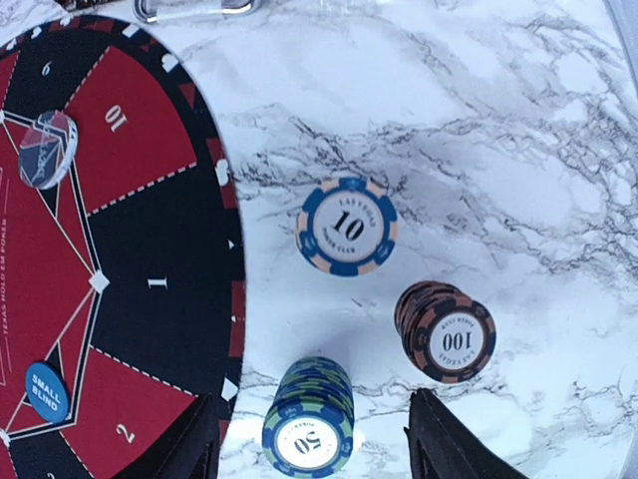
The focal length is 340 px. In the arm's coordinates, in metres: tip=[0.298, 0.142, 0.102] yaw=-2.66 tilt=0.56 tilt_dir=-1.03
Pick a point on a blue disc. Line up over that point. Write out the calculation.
Blue disc: at (47, 393)
Going straight down, the gripper lands at: (319, 346)
Offset right in the picture ≈ -0.200 m
Offset up in the picture ≈ -0.053 m
Picture right, in the arm's axes = (cos(yaw), sin(yaw)) = (cos(-2.66), sin(-2.66)) = (-0.886, -0.463)
Picture up, in the arm's axes = (-sin(yaw), cos(yaw)) = (0.463, -0.886)
Move = offset right × picture right + offset up × picture up = -0.200 × (-0.886, -0.463) + (-0.053) × (0.463, -0.886) = (0.153, 0.140) m
Goal = tip + move = (0.298, 0.142) + (0.153, 0.140) = (0.451, 0.282) m
Distance to move = √(0.153² + 0.140²) = 0.207 m
Already lined up (within 0.02 m)? 0.207 ≥ 0.02, so no
